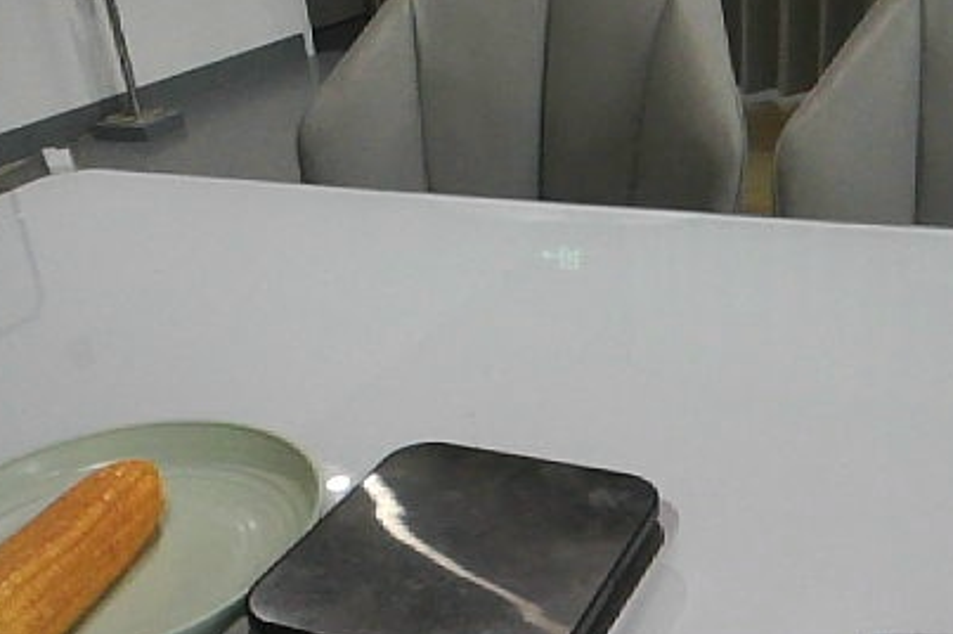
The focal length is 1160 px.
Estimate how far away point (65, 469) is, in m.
0.604
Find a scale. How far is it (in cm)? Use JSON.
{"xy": [457, 592], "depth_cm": 45.6}
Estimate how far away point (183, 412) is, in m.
0.694
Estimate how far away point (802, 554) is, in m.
0.527
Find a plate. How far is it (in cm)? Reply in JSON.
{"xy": [242, 488], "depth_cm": 58.8}
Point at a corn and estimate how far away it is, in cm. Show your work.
Pixel: (36, 583)
Opposite edges: (19, 530), (94, 605)
Apparent span = √((94 - 19)² + (605 - 530)²) = 106 px
Physical span ≈ 4.6 cm
Depth = focal length × physical span / apparent span = 1160 × 4.6 / 106 = 50.3 cm
